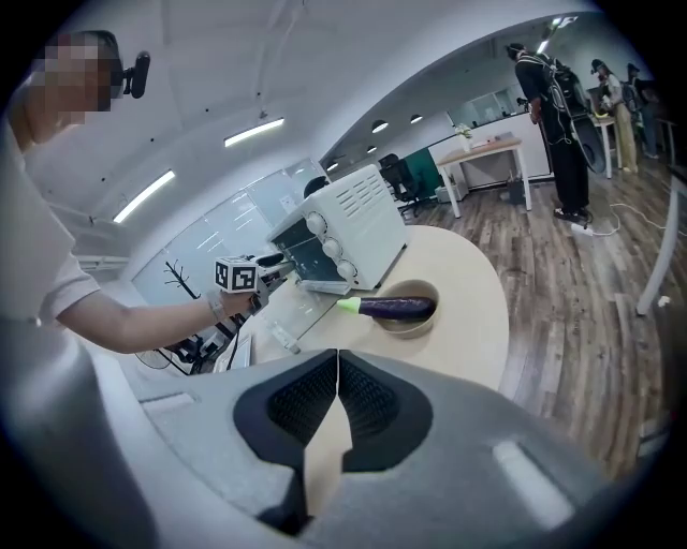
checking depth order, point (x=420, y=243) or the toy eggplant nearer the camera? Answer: Depth-wise, of point (x=420, y=243) and the toy eggplant, the nearer is the toy eggplant.
